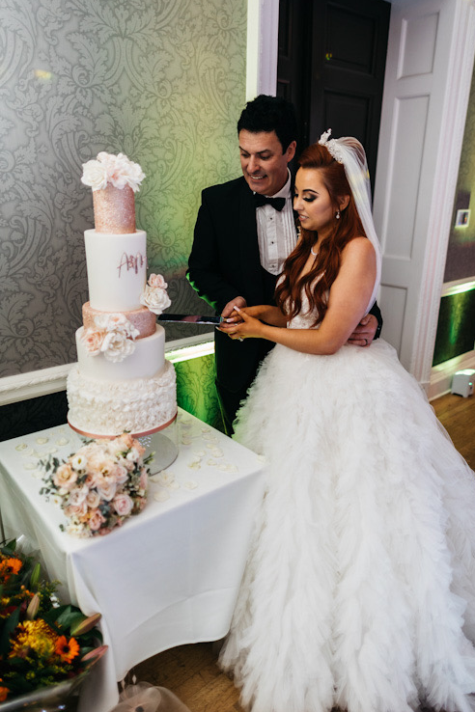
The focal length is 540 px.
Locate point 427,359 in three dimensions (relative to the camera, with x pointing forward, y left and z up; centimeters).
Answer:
(399, -142, -3)

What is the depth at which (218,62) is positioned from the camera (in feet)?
7.57

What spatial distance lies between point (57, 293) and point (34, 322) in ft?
0.46

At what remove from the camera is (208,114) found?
234 cm

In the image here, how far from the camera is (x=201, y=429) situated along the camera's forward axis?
2.04m

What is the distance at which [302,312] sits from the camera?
6.39 feet

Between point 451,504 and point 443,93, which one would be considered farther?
point 443,93

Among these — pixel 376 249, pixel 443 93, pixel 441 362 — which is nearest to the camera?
pixel 376 249

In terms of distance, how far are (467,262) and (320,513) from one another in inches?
129

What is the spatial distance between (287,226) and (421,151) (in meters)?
1.88

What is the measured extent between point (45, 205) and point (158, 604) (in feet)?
4.67

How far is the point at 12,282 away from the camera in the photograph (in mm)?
1946

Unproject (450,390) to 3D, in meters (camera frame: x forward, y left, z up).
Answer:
(4.50, -1.80, -0.29)

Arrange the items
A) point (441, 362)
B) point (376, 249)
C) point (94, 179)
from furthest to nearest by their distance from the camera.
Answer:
point (441, 362), point (376, 249), point (94, 179)

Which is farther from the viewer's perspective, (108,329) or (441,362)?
(441,362)

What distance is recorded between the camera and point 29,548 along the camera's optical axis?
68.8 inches

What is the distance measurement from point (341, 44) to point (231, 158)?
52.3 inches

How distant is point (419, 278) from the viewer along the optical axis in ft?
12.2

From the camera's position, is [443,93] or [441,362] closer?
[443,93]

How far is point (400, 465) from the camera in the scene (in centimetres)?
174

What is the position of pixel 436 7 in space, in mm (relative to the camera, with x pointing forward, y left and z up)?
(3312, -1235, 2161)

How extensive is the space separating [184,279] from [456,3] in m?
2.49

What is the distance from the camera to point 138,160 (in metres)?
2.17
